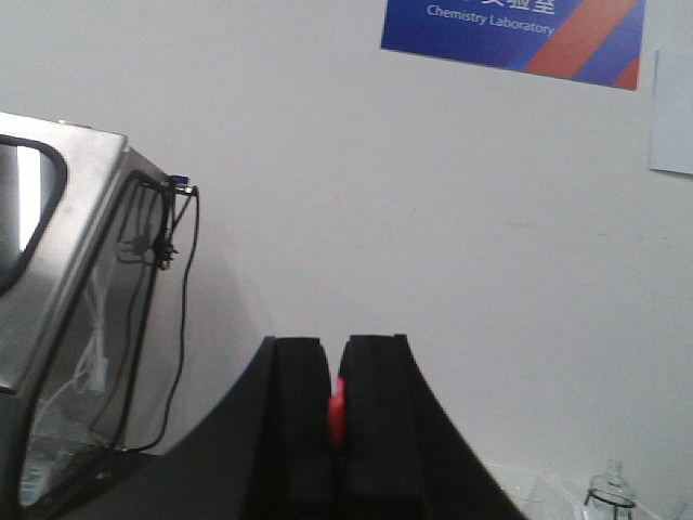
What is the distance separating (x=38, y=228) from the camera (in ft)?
2.272

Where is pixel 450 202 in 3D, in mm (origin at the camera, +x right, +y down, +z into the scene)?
(263, -76, 1199)

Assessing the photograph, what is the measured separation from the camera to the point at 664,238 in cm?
118.7

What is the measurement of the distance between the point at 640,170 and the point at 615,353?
0.409 meters

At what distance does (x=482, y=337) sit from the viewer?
46.12 inches

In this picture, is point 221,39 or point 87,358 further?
point 221,39

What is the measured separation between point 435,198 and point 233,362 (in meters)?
0.576

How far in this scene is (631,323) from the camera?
1171mm

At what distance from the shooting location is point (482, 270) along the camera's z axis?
1.185 metres

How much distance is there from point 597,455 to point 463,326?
0.385 m

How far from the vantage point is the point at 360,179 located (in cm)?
120.6

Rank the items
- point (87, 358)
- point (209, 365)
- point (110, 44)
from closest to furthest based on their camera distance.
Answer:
point (87, 358) < point (209, 365) < point (110, 44)

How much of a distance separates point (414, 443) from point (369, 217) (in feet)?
3.687

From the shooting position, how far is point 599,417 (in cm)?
115.2

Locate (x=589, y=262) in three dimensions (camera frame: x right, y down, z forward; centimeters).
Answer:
(56.3, 5.9, 118.4)

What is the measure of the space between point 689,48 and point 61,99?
1.445 m

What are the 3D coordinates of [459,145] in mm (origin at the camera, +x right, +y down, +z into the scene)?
(285, -204, 1211)

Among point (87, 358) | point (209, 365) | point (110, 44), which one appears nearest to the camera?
point (87, 358)

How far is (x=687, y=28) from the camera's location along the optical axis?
1.238m

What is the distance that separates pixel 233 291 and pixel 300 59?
1.817 ft

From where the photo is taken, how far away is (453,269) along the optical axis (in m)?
1.186

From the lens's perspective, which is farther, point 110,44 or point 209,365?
point 110,44
